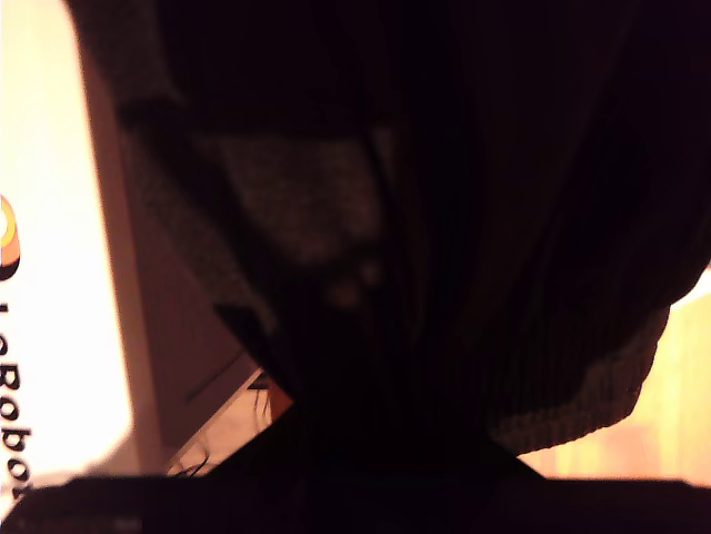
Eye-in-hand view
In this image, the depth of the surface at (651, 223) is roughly 164 mm.
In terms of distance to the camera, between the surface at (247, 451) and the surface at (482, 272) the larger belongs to the surface at (482, 272).
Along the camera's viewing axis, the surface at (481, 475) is 78 mm out.
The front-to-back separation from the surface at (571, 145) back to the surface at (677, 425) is 49 mm.
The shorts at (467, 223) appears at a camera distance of 156 mm.
